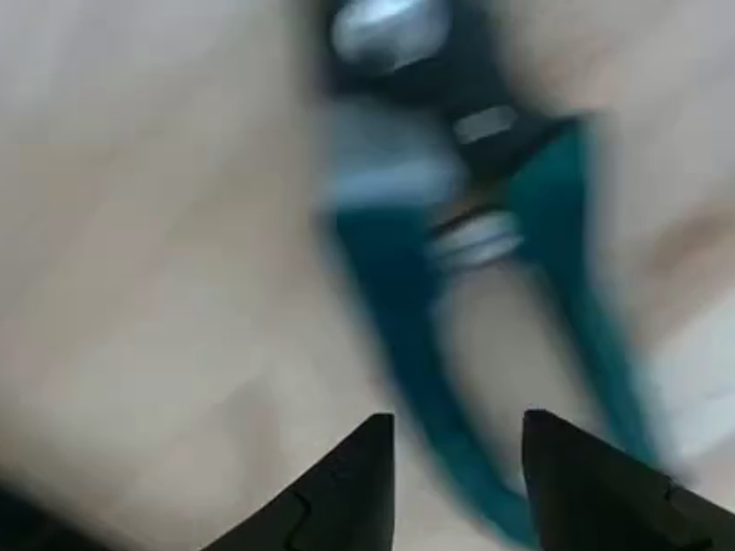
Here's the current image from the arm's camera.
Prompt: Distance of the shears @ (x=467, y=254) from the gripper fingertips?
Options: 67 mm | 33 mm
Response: 33 mm

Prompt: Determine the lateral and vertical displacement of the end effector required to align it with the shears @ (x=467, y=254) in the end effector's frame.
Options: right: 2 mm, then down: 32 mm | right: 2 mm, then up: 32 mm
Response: right: 2 mm, then up: 32 mm

